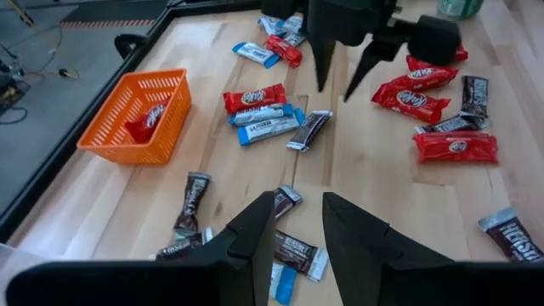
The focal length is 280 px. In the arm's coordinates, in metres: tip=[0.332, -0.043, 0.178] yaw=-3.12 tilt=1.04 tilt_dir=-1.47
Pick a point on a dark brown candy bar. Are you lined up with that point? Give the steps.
Dark brown candy bar: at (501, 225)
Spot straight below the gripper: (315, 303)
Offset right in the picture ≈ 0.178 m
Offset up in the picture ≈ 0.055 m
Picture right, in the arm's axes = (cos(yaw), sin(yaw)) = (cos(-3.12), sin(-3.12)) = (-1.000, -0.022)
Picture up, in the arm's axes = (-sin(yaw), cos(yaw)) = (0.022, -1.000)
Move = offset right × picture right + offset up × picture up = 0.178 × (-1.000, -0.022) + 0.055 × (0.022, -1.000) = (-0.177, -0.059) m
Target = tip + move = (0.332, -0.043) + (-0.177, -0.059) = (0.155, -0.102) m
Length of the move = √((-0.177)² + (-0.059)²) = 0.187 m
Lined up (within 0.02 m)? 0.187 ≥ 0.02, so no
